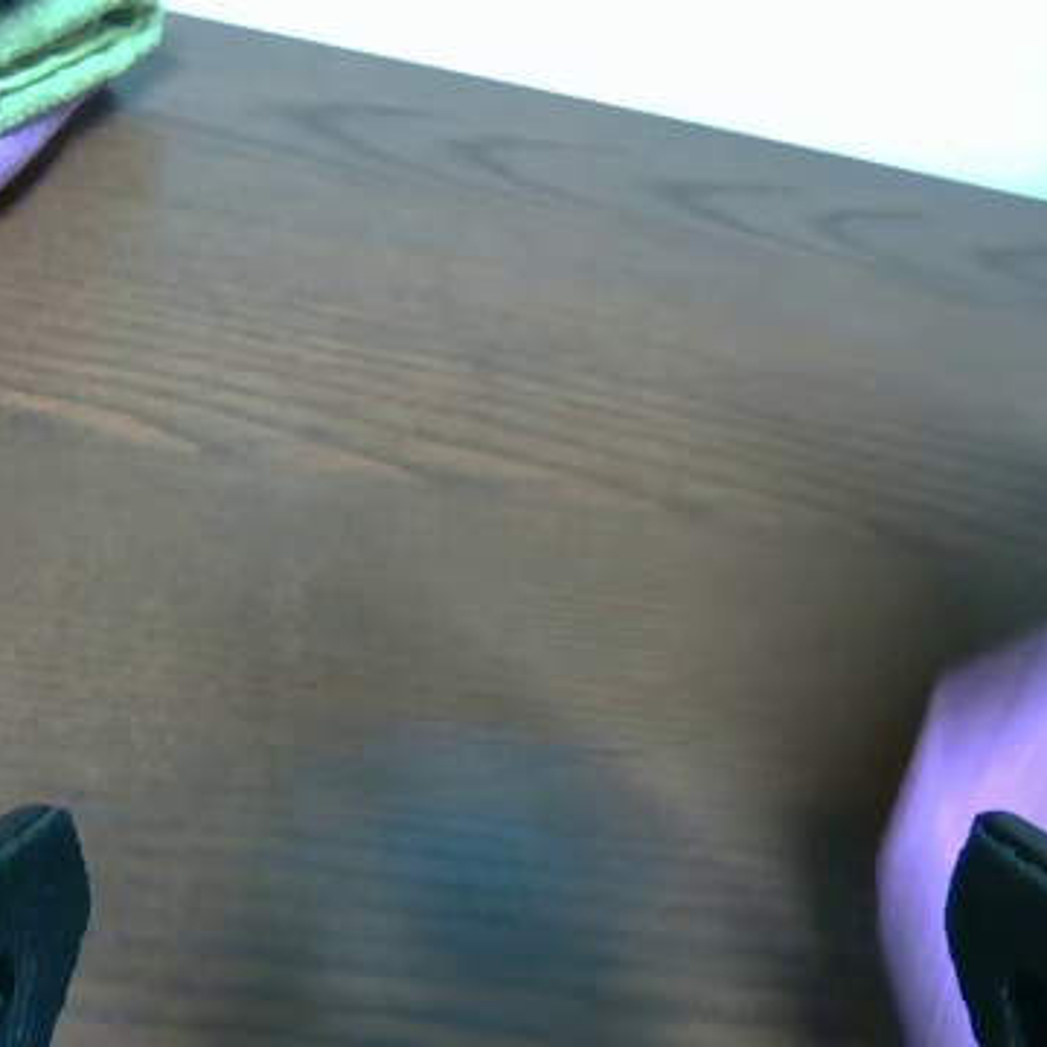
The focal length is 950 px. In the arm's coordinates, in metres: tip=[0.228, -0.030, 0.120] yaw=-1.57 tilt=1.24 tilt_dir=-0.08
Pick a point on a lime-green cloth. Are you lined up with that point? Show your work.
Lime-green cloth: pixel (42, 47)
Spot straight below the gripper: below the image
Offset right in the image ≈ -0.178 m
Offset up in the image ≈ 0.366 m
Image right, in the arm's axes = (cos(yaw), sin(yaw)) = (cos(-1.57), sin(-1.57)) = (0.001, -1.000)
Image up, in the arm's axes = (-sin(yaw), cos(yaw)) = (1.000, 0.001)
Move = offset right × image right + offset up × image up = -0.178 × (0.001, -1.000) + 0.366 × (1.000, 0.001) = (0.366, 0.178) m
Goal = tip + move = (0.228, -0.030) + (0.366, 0.178) = (0.594, 0.148) m
Distance to move = √(0.366² + 0.178²) = 0.407 m
Lined up (within 0.02 m)? 0.407 ≥ 0.02, so no
